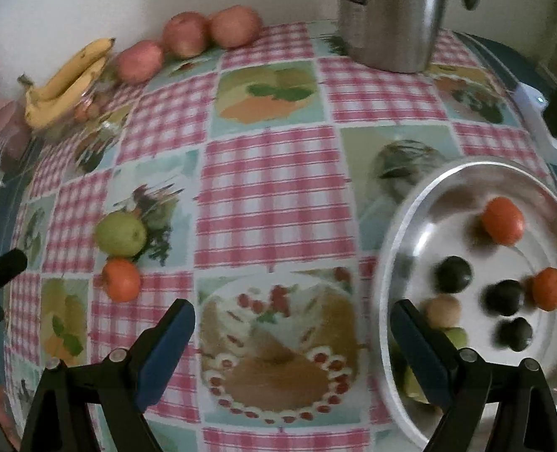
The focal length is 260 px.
Any idea how far the metal dish at [400, 236] is from the small orange mandarin at [121, 279]? Reply in plain English.
Around 20.1 cm.
Less than 50 cm from the camera: is that where the checked tablecloth at [274, 203] is? Answer yes or no.
yes
quick q: the green pear at [120, 232] under 12 cm from the cam? Answer yes or no.
no
distance camera the small orange mandarin at [121, 279]
Reply in plain English.
Somewhere near 17.0 cm.
Is it the case that the spot at [297, 296] is closer to the camera than the spot at [266, 176]? Answer yes or no.
yes
Let me know the depth of the metal dish at [400, 236]. Reply in plain English.
Looks like 14.4 cm.
